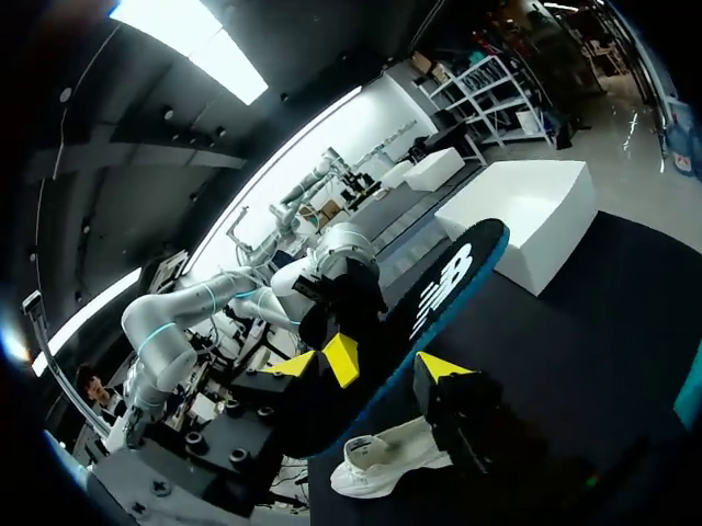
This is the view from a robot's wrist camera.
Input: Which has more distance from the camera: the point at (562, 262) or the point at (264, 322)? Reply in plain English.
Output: The more distant is the point at (264, 322).
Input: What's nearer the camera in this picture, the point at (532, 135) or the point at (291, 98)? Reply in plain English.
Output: Should be the point at (532, 135).
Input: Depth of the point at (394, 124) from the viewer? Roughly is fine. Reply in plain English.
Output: Approximately 4.0 meters.
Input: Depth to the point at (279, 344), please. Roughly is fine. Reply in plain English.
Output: Depth: 3.5 meters.
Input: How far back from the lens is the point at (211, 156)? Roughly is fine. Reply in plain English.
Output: Estimated at 2.6 meters.
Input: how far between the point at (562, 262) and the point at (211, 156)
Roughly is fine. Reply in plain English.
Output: That's roughly 4.0 meters.
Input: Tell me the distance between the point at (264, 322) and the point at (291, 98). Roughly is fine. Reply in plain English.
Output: Roughly 4.3 meters.
